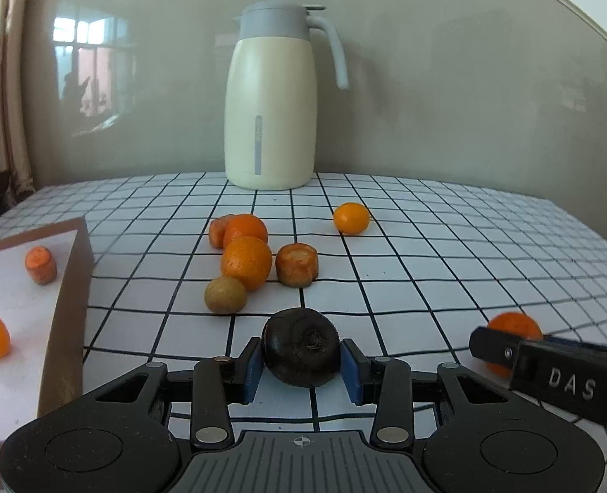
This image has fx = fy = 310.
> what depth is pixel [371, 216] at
approximately 361 mm
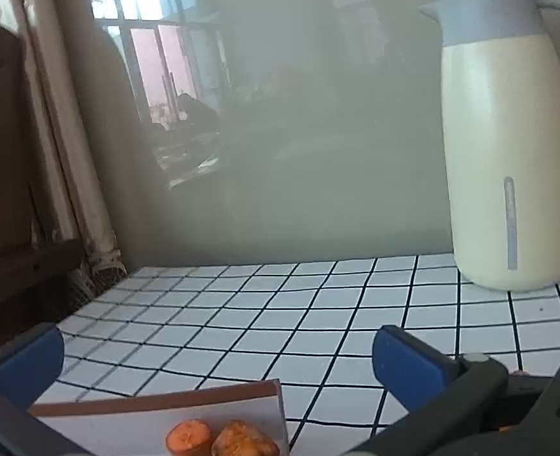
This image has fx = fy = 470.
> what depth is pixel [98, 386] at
approximately 370 mm
